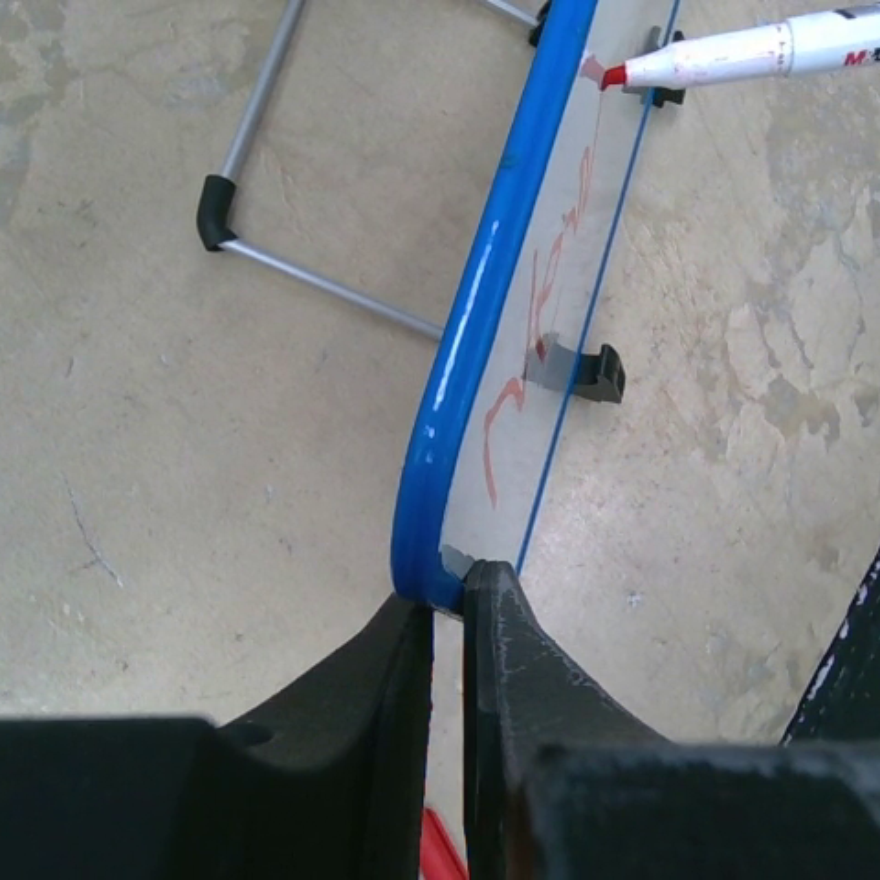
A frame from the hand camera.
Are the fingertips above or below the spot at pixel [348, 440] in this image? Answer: The fingertips appear below the spot at pixel [348, 440] in the image.
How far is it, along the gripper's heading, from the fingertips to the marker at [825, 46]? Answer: Around 2.5in forward.
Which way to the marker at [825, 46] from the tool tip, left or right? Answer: right
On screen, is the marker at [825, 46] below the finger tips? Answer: No.
